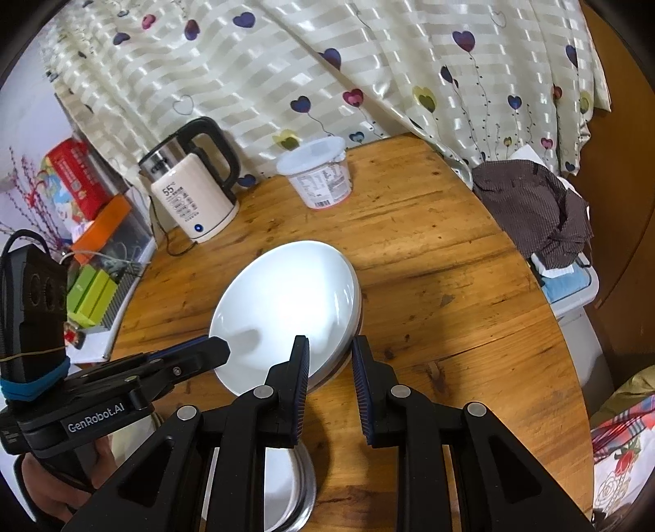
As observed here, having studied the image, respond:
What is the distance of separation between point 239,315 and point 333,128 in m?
0.547

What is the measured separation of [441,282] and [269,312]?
0.574ft

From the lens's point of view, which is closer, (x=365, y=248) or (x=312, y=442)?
(x=312, y=442)

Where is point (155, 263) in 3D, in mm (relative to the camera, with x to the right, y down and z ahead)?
(-468, -42, 576)

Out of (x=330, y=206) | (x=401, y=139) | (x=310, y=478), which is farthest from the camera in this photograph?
(x=401, y=139)

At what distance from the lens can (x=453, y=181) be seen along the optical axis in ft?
1.101

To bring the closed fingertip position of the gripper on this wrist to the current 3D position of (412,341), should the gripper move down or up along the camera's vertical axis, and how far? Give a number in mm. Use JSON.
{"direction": "down", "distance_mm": 21}

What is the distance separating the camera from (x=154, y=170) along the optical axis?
385mm

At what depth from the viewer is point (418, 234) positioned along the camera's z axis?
0.296 metres

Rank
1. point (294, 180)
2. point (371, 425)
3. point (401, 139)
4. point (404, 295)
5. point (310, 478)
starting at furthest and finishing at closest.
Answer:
point (401, 139)
point (294, 180)
point (404, 295)
point (310, 478)
point (371, 425)

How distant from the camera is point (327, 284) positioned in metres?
0.158

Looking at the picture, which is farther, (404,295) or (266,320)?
(404,295)

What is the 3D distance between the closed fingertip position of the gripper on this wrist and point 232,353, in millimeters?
77

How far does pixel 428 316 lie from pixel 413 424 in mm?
180

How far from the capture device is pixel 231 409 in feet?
0.225

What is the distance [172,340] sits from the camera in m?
0.348

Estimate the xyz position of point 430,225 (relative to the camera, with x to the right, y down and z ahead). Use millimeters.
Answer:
(132, -68, 298)

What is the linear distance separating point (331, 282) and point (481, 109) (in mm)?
705

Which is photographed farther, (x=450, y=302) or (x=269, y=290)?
(x=450, y=302)

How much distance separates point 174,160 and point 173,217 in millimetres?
130

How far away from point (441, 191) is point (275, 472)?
15.95 inches

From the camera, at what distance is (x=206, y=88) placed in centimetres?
41.0

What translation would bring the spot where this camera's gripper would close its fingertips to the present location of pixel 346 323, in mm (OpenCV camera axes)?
(10, -12, 4)

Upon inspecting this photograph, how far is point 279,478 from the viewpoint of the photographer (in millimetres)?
172

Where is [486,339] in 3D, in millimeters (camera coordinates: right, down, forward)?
(143, 54, 189)

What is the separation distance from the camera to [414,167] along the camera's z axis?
39.6cm

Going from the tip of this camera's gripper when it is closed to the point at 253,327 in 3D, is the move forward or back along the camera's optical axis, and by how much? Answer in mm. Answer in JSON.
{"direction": "forward", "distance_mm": 46}
